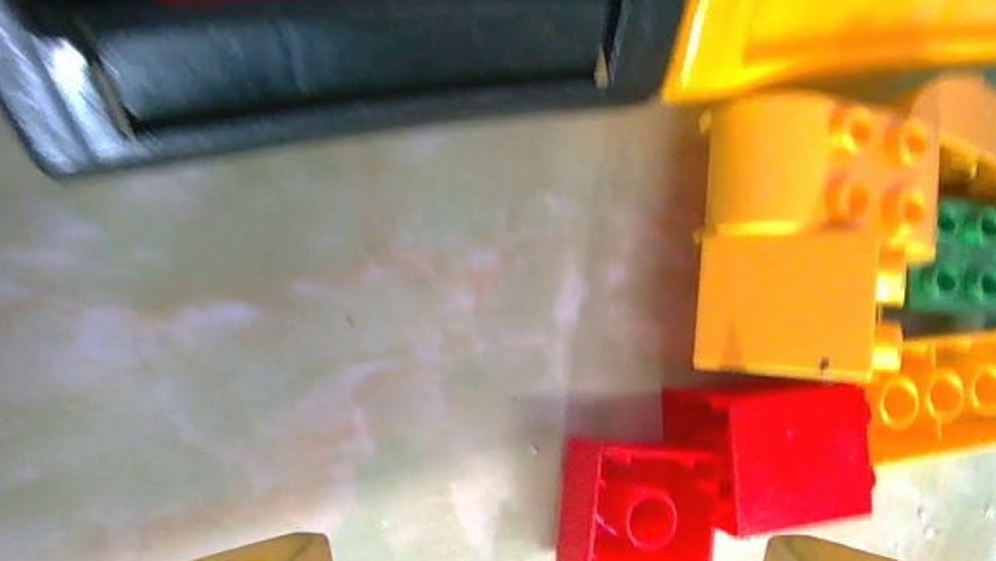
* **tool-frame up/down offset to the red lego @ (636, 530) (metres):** down by 0.05
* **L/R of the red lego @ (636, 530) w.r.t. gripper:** right
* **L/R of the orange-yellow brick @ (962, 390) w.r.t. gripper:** right
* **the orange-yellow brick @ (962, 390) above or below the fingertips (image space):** above
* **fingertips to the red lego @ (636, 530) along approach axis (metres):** 0.04
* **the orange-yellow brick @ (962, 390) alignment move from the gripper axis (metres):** right by 0.11 and down by 0.04
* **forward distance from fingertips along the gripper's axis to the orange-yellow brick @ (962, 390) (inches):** 3
